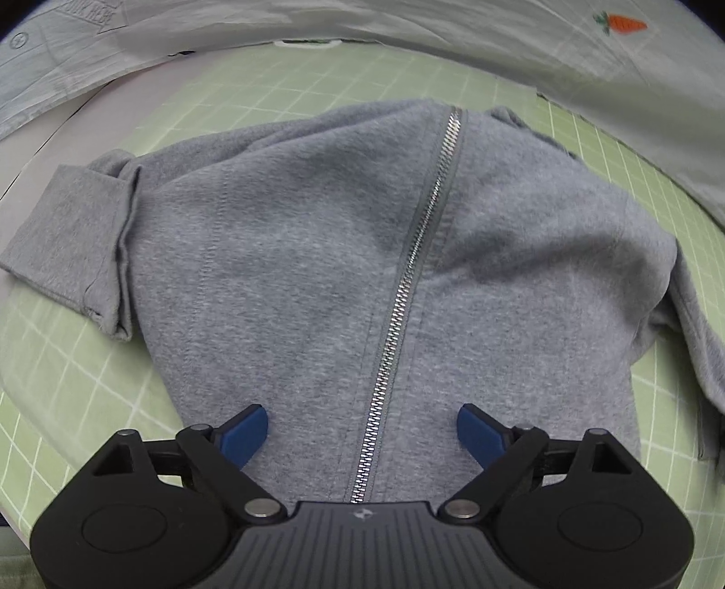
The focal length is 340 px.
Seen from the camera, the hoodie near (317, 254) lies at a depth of 16.4 cm.
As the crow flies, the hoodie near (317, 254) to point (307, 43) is 40.2 cm.
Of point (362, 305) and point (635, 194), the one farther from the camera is point (635, 194).
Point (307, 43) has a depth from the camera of 33.8 cm.
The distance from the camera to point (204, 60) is 32.4 cm.
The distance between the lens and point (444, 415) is 15.4 cm.
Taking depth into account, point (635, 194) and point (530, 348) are 30.2 cm apart.
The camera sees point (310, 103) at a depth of 27.3 cm.
